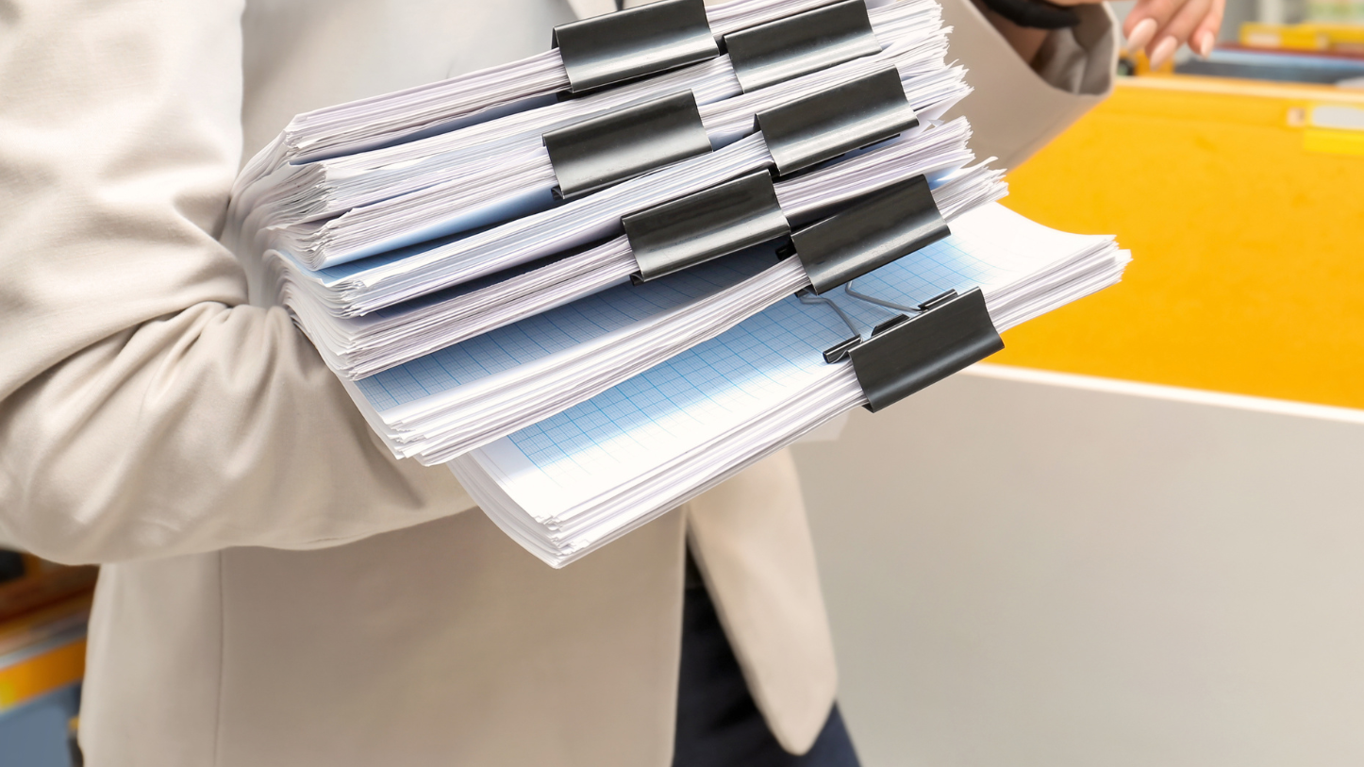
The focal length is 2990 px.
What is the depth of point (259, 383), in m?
1.17
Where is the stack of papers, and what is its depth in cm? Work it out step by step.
Pixel: (649, 247)
Endpoints: (257, 298), (1112, 241)
Apparent span = √((1112 - 257)² + (298 - 241)²) = 857 px
Physical span ≈ 34.0 cm
Depth = focal length · physical span / apparent span = 2990 · 34.0 / 857 = 118.6 cm
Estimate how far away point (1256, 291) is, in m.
1.87
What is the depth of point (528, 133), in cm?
116.8
